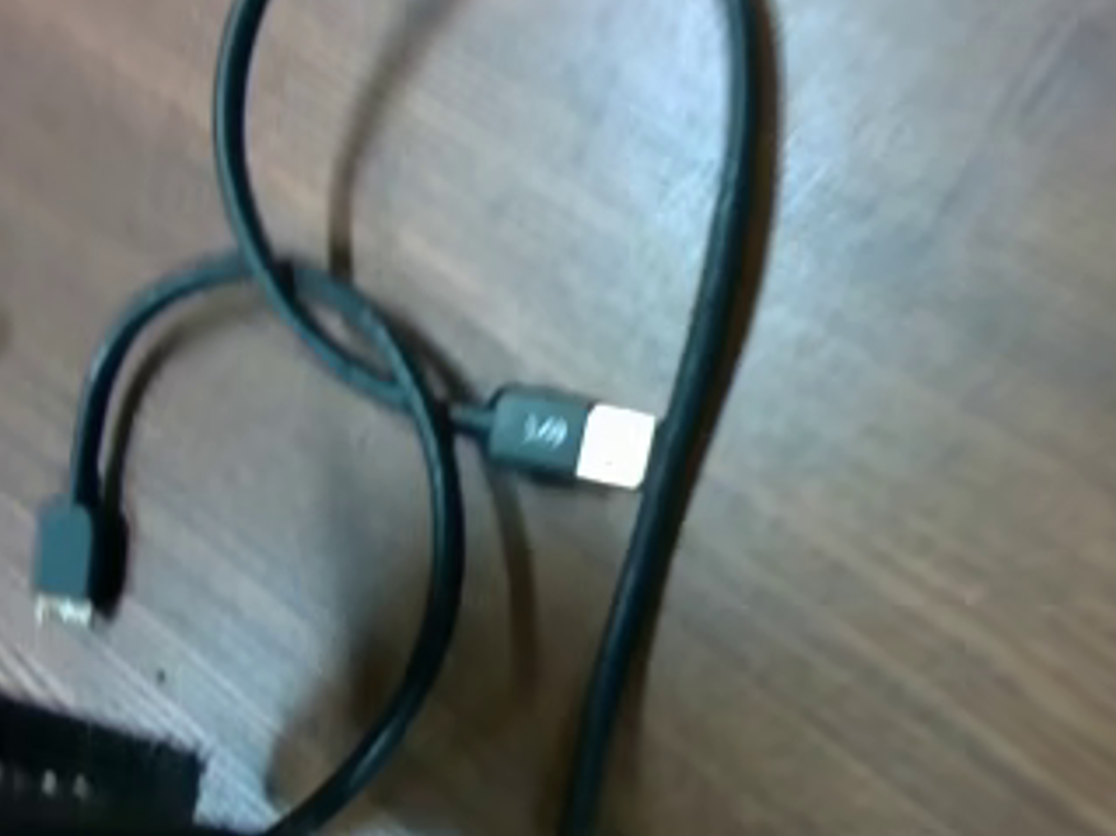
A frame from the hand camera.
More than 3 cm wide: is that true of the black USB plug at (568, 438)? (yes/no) no
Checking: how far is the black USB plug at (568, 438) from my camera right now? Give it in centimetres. Roughly 20.3 cm.
